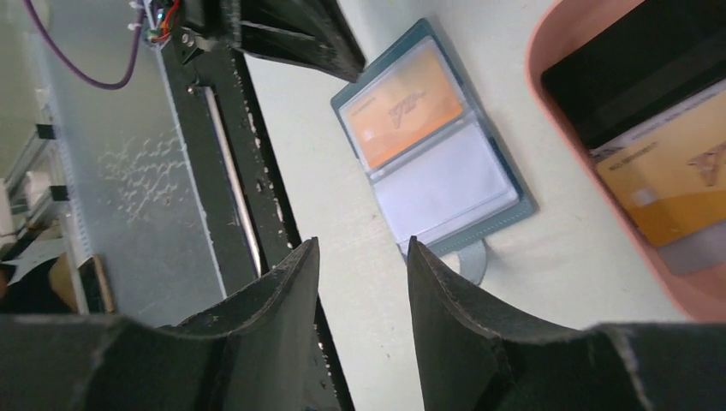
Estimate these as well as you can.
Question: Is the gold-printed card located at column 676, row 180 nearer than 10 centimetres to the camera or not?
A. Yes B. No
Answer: B. No

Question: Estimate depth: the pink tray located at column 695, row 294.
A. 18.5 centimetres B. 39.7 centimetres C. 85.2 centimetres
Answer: A. 18.5 centimetres

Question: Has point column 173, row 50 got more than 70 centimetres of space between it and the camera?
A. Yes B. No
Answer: B. No

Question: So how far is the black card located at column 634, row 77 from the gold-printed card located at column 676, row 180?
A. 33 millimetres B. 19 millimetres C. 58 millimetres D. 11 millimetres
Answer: C. 58 millimetres

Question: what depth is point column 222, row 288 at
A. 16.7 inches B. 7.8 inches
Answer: A. 16.7 inches

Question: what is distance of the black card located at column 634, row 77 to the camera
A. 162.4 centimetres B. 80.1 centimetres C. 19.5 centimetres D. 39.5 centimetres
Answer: C. 19.5 centimetres

